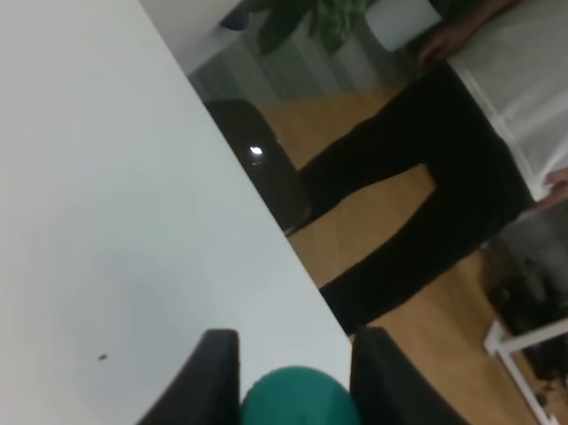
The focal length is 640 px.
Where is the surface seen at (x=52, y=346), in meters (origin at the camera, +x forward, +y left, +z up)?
(0.437, 0.157, -0.091)

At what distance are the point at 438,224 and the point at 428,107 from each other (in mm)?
234

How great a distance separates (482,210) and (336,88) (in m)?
1.848

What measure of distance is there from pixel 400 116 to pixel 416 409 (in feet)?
4.180

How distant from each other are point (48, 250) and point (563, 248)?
3.714 metres

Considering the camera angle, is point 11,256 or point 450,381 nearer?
point 11,256

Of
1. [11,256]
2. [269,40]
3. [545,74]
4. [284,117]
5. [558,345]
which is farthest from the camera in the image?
[558,345]

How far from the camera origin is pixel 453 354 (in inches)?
110.29

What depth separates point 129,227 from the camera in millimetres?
540

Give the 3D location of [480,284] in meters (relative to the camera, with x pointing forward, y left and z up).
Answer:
(3.488, -1.054, -0.386)

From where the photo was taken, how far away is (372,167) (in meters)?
1.401

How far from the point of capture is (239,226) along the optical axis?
2.145 ft

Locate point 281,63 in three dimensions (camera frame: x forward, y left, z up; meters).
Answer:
(2.685, 0.011, 0.620)

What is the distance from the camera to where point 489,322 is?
333.3 cm

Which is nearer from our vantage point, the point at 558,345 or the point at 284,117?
the point at 284,117

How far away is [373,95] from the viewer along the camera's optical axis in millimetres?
3326

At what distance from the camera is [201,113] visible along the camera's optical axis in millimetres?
695

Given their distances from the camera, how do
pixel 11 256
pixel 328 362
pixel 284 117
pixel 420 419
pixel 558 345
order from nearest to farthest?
pixel 420 419
pixel 11 256
pixel 328 362
pixel 284 117
pixel 558 345

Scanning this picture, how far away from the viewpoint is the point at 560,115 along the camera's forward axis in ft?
3.655

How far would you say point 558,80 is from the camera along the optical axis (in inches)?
43.06

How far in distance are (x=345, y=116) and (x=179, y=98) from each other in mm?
2310

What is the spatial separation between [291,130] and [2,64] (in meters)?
2.001
